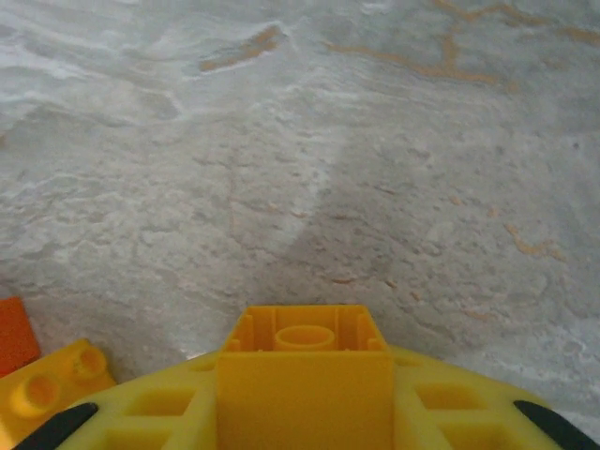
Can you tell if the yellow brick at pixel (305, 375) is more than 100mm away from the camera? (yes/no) No
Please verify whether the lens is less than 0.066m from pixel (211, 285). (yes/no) No
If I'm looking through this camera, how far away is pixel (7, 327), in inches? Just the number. 4.1
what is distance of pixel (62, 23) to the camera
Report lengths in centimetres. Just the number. 10.3
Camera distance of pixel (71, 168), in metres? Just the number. 0.105
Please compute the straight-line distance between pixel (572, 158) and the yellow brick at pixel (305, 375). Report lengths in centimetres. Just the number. 8.1
